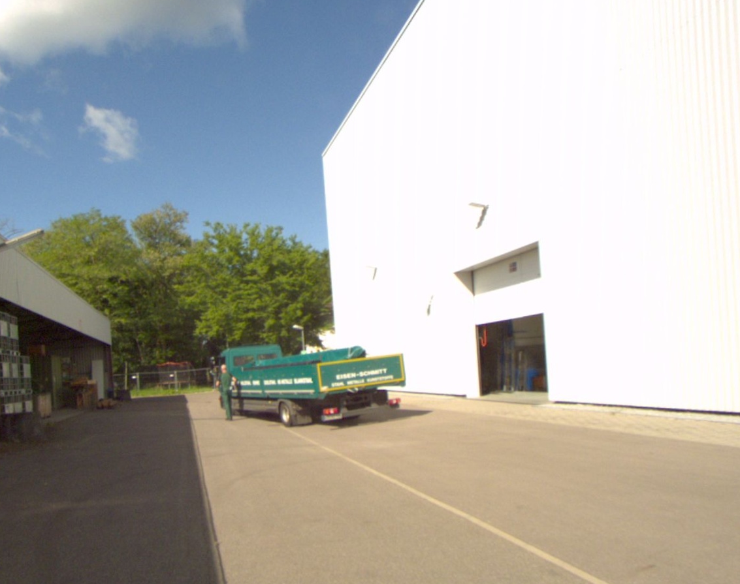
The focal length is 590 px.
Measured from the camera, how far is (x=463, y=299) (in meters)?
21.9

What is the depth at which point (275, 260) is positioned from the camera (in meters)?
52.5

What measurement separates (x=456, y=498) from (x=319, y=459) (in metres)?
4.08

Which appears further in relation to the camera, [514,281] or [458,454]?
[514,281]

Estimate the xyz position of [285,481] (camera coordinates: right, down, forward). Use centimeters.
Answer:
(-132, 284, 863)

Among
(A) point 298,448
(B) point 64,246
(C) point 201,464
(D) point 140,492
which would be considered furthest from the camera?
(B) point 64,246

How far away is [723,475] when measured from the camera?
26.5 ft

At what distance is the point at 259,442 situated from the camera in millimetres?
13492

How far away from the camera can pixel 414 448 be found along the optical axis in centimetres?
1166

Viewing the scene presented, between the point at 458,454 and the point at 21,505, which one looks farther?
the point at 458,454

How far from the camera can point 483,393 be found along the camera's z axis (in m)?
21.8

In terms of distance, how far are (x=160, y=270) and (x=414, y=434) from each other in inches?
2027

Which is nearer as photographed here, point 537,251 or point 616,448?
point 616,448

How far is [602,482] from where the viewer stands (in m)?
7.99

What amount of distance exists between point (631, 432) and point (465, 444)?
2868mm

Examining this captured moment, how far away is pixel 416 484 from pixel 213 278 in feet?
150

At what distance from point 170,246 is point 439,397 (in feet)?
144

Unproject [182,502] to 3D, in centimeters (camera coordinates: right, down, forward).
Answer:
(-247, 273, 718)

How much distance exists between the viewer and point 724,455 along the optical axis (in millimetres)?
9266

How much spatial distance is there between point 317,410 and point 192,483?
8275 mm

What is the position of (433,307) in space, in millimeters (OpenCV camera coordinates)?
(2101, 665, 23633)

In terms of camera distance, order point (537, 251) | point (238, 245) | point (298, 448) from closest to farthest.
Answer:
point (298, 448) < point (537, 251) < point (238, 245)

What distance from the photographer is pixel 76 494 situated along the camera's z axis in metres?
7.65
